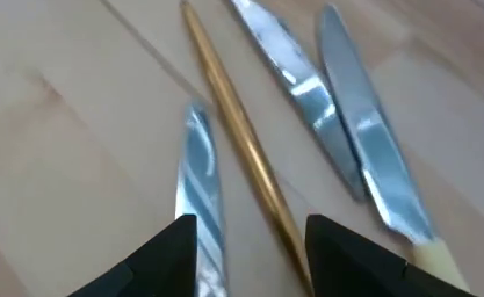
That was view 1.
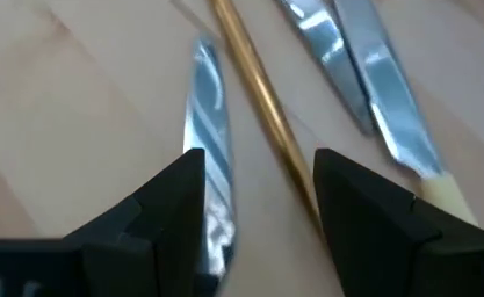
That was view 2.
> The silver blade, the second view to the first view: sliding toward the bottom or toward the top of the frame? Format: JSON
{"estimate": "toward the bottom"}
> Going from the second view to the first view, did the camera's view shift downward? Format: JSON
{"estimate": "no"}
